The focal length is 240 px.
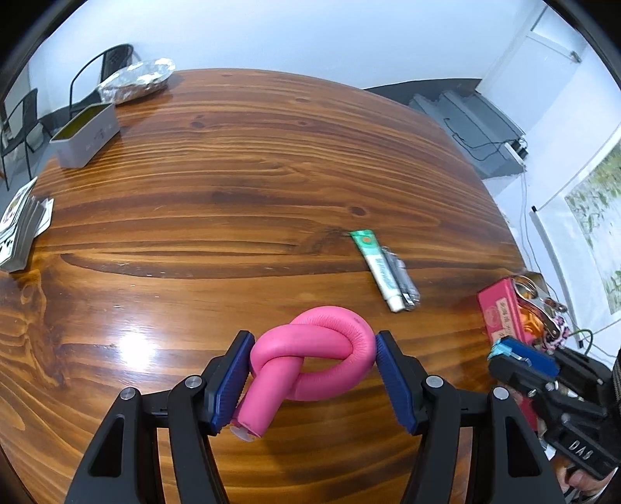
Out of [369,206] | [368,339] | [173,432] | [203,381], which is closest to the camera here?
[173,432]

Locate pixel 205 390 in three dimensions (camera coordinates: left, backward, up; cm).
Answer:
(3.9, -7.2, -4.2)

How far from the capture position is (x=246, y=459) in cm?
13.7

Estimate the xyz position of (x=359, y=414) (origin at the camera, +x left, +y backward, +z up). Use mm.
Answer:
(-38, -177, -121)

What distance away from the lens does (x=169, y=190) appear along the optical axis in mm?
223

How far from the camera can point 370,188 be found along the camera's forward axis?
310 millimetres

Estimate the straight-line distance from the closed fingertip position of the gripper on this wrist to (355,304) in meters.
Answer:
0.101

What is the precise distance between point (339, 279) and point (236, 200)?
0.138m

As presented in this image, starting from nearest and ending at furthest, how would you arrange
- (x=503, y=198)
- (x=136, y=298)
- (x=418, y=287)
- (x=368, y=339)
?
(x=368, y=339), (x=136, y=298), (x=418, y=287), (x=503, y=198)

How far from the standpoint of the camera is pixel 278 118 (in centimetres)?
34.0

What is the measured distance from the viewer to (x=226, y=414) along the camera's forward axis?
0.072m

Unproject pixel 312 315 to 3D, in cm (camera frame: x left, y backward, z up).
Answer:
(0.1, -12.1, -2.2)

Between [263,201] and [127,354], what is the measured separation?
205 mm

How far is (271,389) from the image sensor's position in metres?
0.090

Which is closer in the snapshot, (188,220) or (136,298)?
(136,298)

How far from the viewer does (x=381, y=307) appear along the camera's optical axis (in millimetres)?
230

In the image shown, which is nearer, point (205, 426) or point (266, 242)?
point (205, 426)

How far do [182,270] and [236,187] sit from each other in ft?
0.373

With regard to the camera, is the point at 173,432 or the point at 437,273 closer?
the point at 173,432

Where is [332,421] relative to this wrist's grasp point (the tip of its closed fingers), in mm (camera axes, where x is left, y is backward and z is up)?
(-15, -38, -87)

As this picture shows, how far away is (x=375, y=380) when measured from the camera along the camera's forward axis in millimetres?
194

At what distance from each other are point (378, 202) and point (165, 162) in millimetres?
286

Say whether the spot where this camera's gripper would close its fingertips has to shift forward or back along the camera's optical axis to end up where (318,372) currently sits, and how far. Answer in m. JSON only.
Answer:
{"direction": "back", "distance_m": 0.023}

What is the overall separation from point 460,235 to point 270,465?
39.4cm

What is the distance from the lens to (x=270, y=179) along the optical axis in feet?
0.876

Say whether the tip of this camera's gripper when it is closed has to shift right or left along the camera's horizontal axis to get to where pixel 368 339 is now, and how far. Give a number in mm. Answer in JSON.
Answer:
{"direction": "right", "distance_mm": 26}

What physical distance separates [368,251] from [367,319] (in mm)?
72
